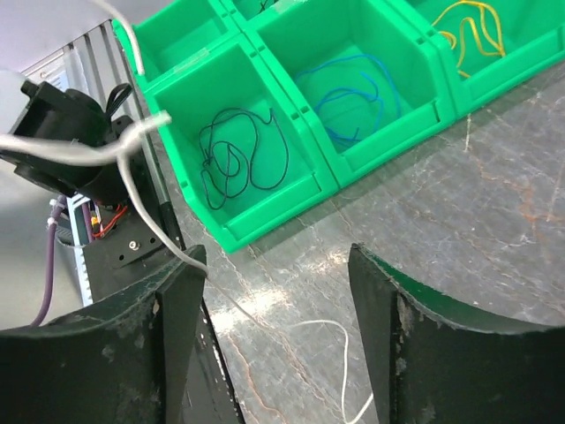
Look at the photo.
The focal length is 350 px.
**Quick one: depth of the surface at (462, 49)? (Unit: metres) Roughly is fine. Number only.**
0.35

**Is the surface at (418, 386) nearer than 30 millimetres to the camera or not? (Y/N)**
N

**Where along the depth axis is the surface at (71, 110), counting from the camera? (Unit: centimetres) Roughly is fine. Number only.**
29

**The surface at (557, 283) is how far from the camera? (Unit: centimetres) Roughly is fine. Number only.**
27

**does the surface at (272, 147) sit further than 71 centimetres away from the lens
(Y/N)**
N

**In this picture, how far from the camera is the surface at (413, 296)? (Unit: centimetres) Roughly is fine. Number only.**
9

